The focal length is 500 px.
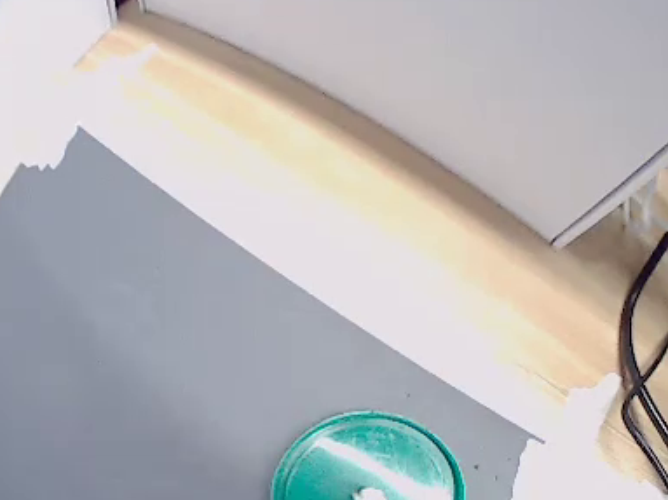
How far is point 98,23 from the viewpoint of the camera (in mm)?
274

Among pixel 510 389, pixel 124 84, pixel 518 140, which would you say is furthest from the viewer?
pixel 124 84

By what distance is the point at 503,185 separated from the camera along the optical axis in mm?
232

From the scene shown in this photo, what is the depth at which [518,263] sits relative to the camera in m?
0.24

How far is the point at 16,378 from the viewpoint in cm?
20.0

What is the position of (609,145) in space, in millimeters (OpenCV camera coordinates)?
(101, -42, 155)

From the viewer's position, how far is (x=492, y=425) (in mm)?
211

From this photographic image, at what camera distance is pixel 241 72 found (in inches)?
10.77

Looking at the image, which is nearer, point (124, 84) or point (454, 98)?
point (454, 98)

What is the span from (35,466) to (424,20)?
295mm

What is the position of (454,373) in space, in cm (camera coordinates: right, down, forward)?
(5.5, 5.7, 21.9)

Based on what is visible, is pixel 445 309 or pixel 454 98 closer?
pixel 454 98

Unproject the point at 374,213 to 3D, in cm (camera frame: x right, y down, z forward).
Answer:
(2.0, -1.8, 24.5)

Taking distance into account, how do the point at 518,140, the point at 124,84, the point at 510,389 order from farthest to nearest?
the point at 124,84
the point at 510,389
the point at 518,140

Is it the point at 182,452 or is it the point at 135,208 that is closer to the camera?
the point at 182,452

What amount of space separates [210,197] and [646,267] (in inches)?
9.53

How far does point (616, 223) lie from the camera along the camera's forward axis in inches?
9.97

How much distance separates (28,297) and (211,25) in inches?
8.02

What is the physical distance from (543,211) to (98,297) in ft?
0.75

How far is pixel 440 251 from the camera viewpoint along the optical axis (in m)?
0.24

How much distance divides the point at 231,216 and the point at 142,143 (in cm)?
7.8

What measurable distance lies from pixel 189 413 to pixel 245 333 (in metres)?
0.05

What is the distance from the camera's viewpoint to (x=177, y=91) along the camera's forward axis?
0.27 meters
